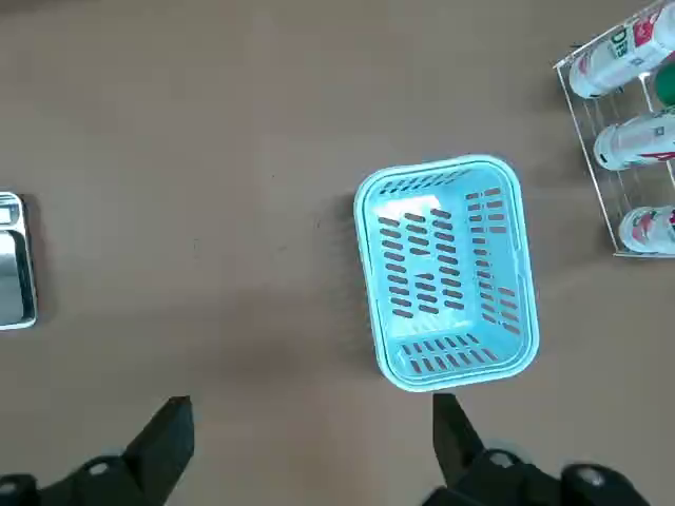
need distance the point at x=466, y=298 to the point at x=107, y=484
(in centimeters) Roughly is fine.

The distance is about 61 cm.

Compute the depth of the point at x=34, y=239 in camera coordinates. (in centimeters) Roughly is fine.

Maybe 62 cm.

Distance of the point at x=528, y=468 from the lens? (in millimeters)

Roughly 93 mm.

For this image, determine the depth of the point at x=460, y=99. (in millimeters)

Maybe 628 mm.

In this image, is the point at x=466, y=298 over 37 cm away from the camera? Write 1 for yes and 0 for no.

1

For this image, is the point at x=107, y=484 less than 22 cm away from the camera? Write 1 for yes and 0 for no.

1

